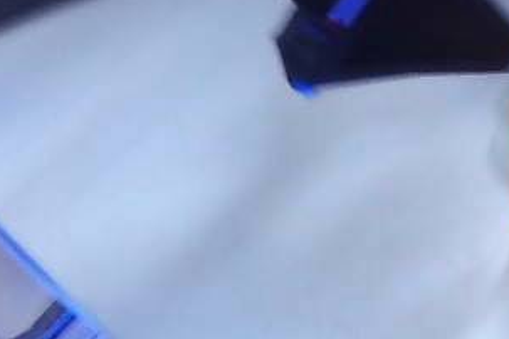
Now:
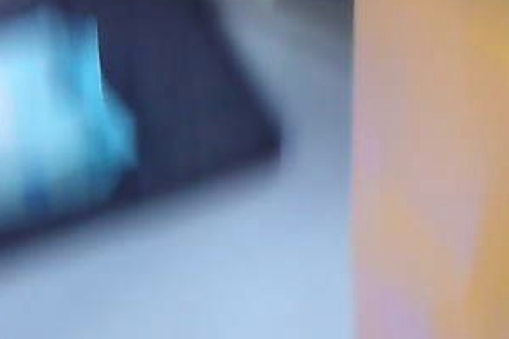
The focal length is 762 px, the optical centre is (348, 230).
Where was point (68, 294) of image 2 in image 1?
[182, 25]
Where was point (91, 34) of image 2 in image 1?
out of view
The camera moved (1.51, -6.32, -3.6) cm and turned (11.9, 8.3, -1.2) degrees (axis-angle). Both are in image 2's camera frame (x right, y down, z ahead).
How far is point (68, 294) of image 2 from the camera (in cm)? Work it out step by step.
In image 1: (182, 25)
Lens distortion: small
Without the rotation = (182, 25) rotated by (-11.9, -8.3, 1.2) degrees = (72, 179)
Shift in y = 179 - 294 = -115 px
Pixels from centre = 179 - 230 = -51 px
Depth = (focal length * move down - pixels from centre * move ahead) / shift = (762 * (-6.32) - (-51) * (-3.6)) / (-115) = (-4815.84 - 183.6) / (-115) = -4999.44 / (-115) = 43.5 cm
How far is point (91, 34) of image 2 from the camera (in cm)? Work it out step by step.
In image 1: out of view, so can't triangulate
Depth: about 51.1 cm
